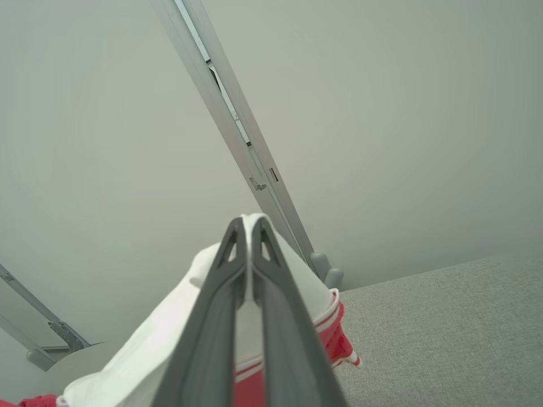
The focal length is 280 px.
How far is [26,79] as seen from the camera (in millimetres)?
432

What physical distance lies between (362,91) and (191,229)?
0.397 meters

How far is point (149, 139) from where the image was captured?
0.478 m

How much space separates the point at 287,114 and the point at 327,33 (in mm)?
119

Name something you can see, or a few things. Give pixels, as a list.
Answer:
- white sleeve [149,350]

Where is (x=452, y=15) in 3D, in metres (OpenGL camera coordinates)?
(0.231, 0.240, -0.369)

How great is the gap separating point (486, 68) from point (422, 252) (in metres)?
0.313

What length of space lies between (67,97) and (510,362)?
713 mm

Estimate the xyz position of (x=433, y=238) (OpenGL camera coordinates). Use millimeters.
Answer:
(289, -63, -532)

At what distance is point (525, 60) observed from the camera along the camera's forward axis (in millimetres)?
393

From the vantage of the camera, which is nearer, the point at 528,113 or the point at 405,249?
the point at 528,113

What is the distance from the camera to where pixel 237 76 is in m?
0.416

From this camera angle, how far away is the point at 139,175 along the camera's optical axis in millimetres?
513

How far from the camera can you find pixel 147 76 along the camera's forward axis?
1.392 ft

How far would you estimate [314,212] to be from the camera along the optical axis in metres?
0.521

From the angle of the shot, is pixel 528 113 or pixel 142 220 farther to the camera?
pixel 142 220

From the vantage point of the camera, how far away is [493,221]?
19.95 inches
